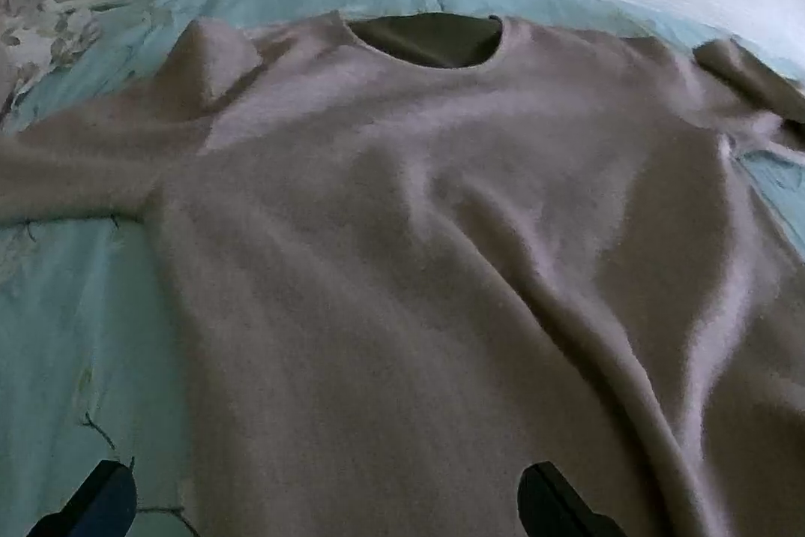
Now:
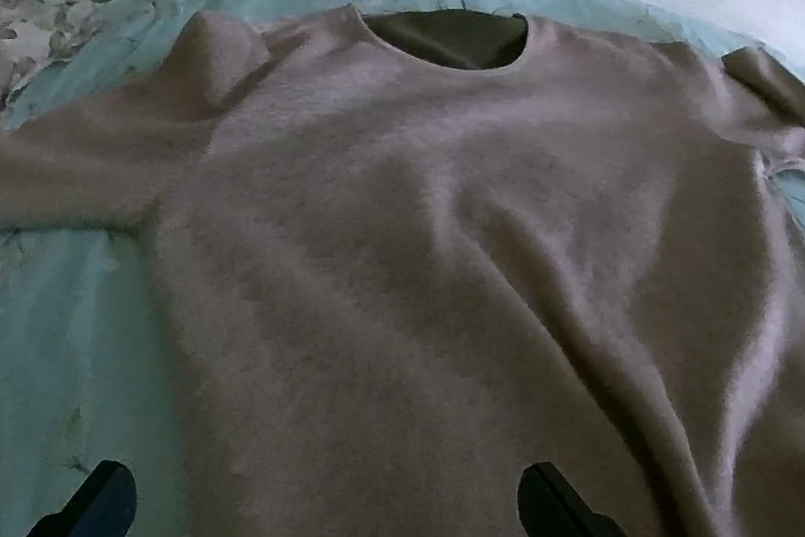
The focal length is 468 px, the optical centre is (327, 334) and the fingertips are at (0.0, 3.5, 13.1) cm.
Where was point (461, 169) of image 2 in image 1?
[437, 156]
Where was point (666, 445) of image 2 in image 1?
[633, 393]
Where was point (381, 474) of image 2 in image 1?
[367, 419]
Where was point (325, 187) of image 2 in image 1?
[311, 174]
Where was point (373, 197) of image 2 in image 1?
[355, 182]
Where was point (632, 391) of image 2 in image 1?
[598, 346]
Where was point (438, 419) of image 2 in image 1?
[416, 370]
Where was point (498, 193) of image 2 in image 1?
[471, 177]
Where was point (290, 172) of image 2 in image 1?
[279, 162]
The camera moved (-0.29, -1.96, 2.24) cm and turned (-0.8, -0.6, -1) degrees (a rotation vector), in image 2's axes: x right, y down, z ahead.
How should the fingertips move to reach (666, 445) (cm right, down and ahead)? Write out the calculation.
Match in image 1: (633, 393)
Lens distortion: too large to triangulate
Depth ~ 14.2 cm
Right of the camera ~ 13.1 cm
Down from the camera ~ 4.3 cm
From the fingertips = (right, down, depth) - fingertips = (13.1, 4.3, 14.2) - (0.0, 3.5, 13.1) = (13.1, 0.8, 1.1) cm
Would closing now pinch that exact spot? no
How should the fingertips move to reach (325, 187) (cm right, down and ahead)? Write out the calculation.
Match in image 1: (311, 174)
Lens distortion: too large to triangulate
Depth ~ 24.2 cm
Right of the camera ~ -0.1 cm
Down from the camera ~ -7.9 cm
From the fingertips = (right, down, depth) - fingertips = (-0.1, -7.9, 24.2) - (0.0, 3.5, 13.1) = (-0.1, -11.4, 11.1) cm
Would closing now pinch that exact spot? no
